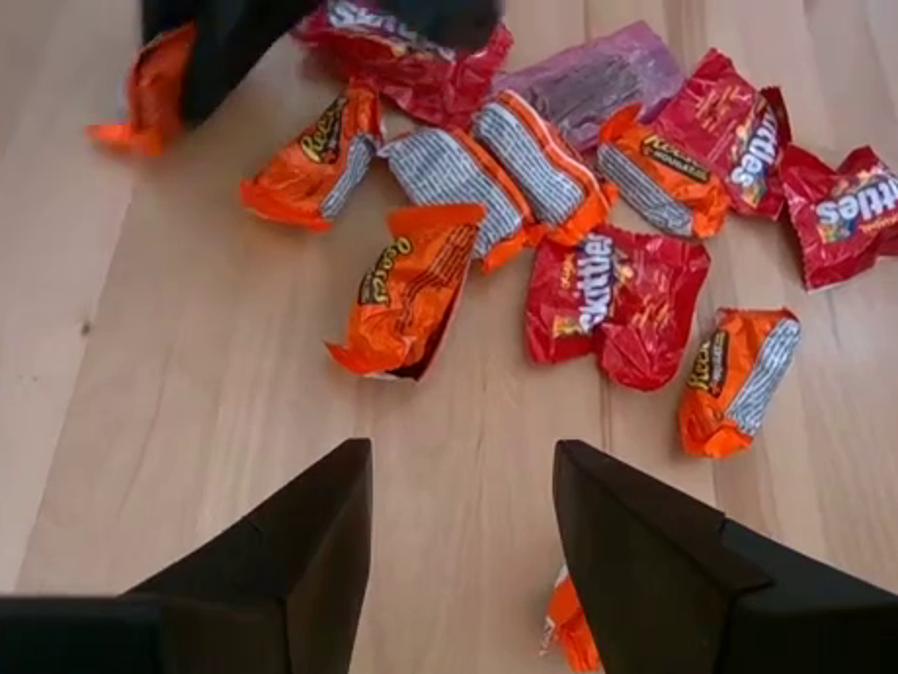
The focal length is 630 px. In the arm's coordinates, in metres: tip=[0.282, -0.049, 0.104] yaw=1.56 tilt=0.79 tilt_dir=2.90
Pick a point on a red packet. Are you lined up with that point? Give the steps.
Red packet: pixel (852, 204)
Spot straight below the gripper: (375, 549)
Error right in the picture ≈ 0.213 m
Error up in the picture ≈ 0.154 m
Picture right, in the arm's axes = (cos(yaw), sin(yaw)) = (cos(1.56), sin(1.56)) = (0.011, 1.000)
Picture up, in the arm's axes = (-sin(yaw), cos(yaw)) = (-1.000, 0.011)
Move = error right × picture right + error up × picture up = 0.213 × (0.011, 1.000) + 0.154 × (-1.000, 0.011) = (-0.152, 0.215) m
Target = tip + move = (0.282, -0.049) + (-0.152, 0.215) = (0.130, 0.166) m
Length of the move = √((-0.152)² + 0.215²) = 0.263 m
Lined up (within 0.02 m)? 0.263 ≥ 0.02, so no
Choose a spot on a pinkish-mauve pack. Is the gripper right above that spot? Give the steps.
Pinkish-mauve pack: pixel (617, 71)
Spot straight below the gripper: (375, 549)
Error right in the picture ≈ 0.113 m
Error up in the picture ≈ 0.227 m
Picture right, in the arm's axes = (cos(yaw), sin(yaw)) = (cos(1.56), sin(1.56)) = (0.011, 1.000)
Picture up, in the arm's axes = (-sin(yaw), cos(yaw)) = (-1.000, 0.011)
Move = error right × picture right + error up × picture up = 0.113 × (0.011, 1.000) + 0.227 × (-1.000, 0.011) = (-0.226, 0.115) m
Target = tip + move = (0.282, -0.049) + (-0.226, 0.115) = (0.056, 0.066) m
Length of the move = √((-0.226)² + 0.115²) = 0.254 m
Lined up (within 0.02 m)? 0.254 ≥ 0.02, so no
